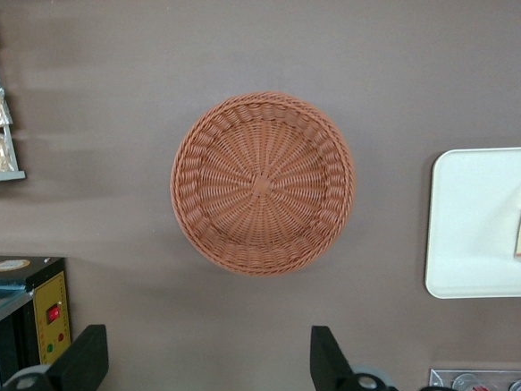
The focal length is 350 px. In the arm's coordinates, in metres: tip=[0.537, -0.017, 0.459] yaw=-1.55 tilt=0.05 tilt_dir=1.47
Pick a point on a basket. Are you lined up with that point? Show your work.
Basket: pixel (262, 182)
Spot straight below the gripper: (240, 208)
Gap right in the picture ≈ 0.038 m
Gap up in the picture ≈ 0.045 m
Picture right, in the arm's axes = (cos(yaw), sin(yaw)) = (cos(-1.55), sin(-1.55)) = (0.021, -1.000)
Picture up, in the arm's axes = (-sin(yaw), cos(yaw)) = (1.000, 0.021)
Move = gap right × picture right + gap up × picture up = 0.038 × (0.021, -1.000) + 0.045 × (1.000, 0.021) = (0.046, -0.037) m
Goal = tip + move = (0.537, -0.017) + (0.046, -0.037) = (0.583, -0.054) m
Length of the move = √(0.046² + (-0.037)²) = 0.059 m
Lined up (within 0.02 m)? 0.059 ≥ 0.02, so no
